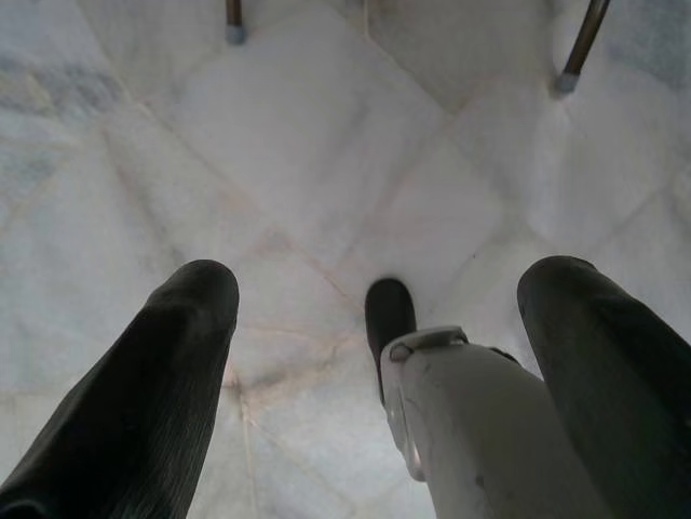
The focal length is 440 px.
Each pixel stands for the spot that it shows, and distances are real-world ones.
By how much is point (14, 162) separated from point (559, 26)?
77.9cm

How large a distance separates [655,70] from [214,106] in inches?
23.43

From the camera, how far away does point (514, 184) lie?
594 millimetres

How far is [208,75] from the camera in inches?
23.73

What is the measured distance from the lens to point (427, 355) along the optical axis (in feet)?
0.89

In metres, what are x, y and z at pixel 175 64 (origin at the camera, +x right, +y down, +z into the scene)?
(-0.240, -0.267, 0.604)

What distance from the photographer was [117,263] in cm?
62.4

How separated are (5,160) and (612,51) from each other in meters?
0.85

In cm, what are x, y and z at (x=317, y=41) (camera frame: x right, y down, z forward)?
(-4.3, -29.3, 59.5)

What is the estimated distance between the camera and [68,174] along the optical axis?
621 mm

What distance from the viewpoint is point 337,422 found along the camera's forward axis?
61.3 centimetres

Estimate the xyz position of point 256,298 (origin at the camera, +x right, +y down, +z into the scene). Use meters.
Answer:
(-0.129, 0.057, 0.613)

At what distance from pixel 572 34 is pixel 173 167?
571 mm

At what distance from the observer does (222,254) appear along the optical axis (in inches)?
24.16

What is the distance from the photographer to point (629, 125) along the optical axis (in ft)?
1.92

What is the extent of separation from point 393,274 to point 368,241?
56 millimetres

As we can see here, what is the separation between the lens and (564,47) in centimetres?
58.5

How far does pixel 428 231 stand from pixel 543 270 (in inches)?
20.04
